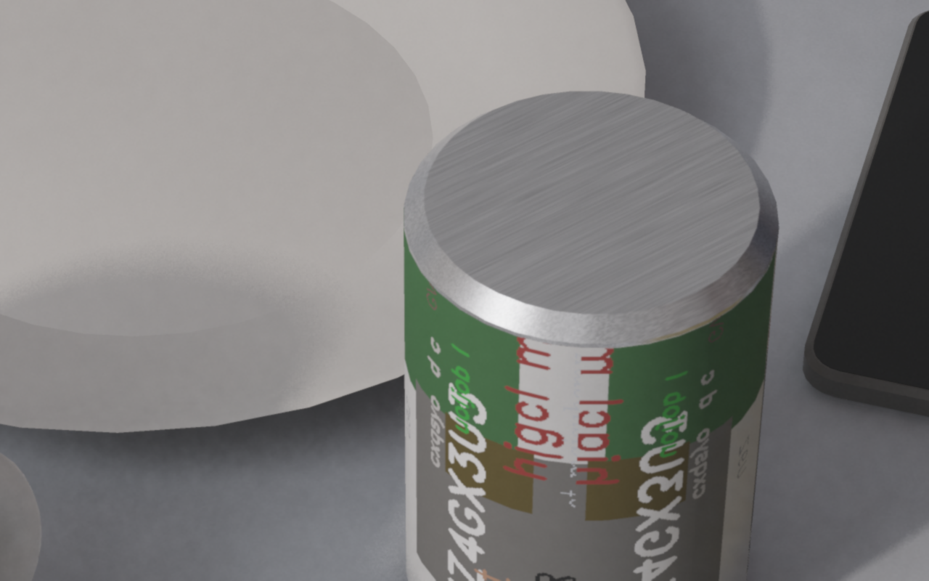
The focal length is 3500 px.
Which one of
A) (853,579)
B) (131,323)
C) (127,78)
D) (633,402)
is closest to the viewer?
(633,402)

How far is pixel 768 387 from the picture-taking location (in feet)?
2.643

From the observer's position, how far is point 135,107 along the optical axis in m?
0.871

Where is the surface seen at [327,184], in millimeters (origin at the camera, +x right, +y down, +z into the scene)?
(-33, -26, 850)

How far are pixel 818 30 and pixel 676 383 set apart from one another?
0.246 metres

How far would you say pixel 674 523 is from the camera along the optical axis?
2.308 feet

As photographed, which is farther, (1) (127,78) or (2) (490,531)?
(1) (127,78)

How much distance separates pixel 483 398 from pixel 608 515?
0.121ft

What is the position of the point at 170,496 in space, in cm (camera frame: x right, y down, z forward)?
(-6.6, 4.6, 77.9)

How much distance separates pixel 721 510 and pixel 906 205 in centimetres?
15.2

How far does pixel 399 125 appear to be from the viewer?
2.842 feet

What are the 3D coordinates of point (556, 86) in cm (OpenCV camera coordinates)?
(2.3, -5.0, 85.9)

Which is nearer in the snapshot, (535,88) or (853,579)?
(853,579)

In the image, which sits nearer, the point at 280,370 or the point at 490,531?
the point at 490,531

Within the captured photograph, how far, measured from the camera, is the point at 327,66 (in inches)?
34.75

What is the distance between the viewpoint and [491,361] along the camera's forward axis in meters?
0.674

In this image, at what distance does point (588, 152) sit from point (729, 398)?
0.185 ft

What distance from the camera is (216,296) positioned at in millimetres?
821

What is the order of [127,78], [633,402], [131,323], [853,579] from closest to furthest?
[633,402] → [853,579] → [131,323] → [127,78]

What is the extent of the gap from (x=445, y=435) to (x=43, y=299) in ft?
0.511

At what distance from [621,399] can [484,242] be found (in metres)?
0.040

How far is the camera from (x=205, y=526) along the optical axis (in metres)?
0.773

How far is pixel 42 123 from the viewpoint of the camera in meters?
0.866
